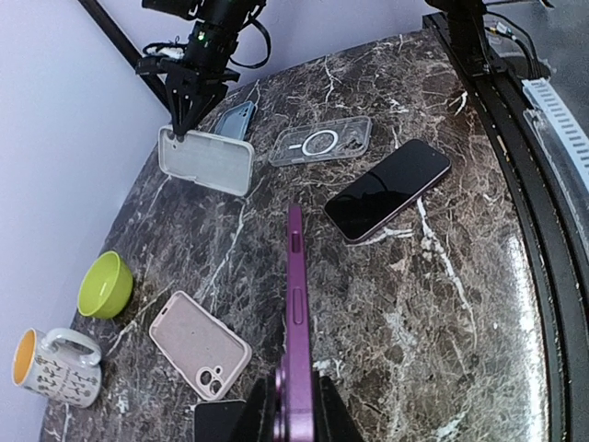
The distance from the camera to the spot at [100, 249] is 61.7 centimeters.
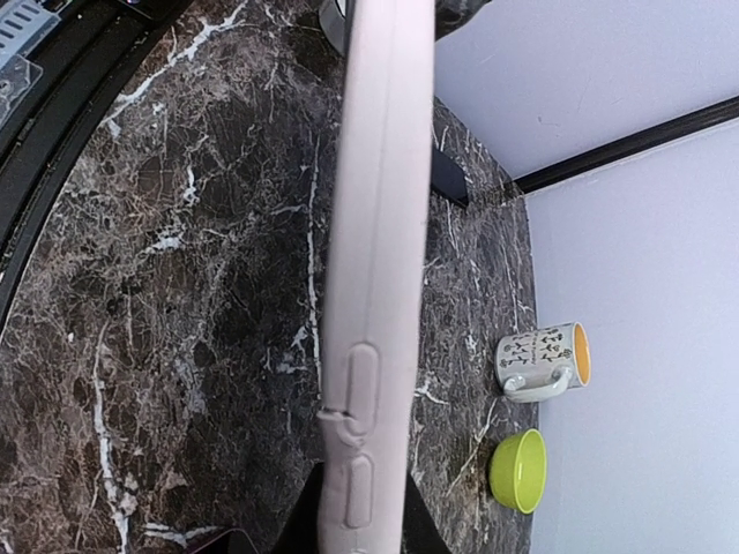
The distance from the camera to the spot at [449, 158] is 54.9 centimeters.
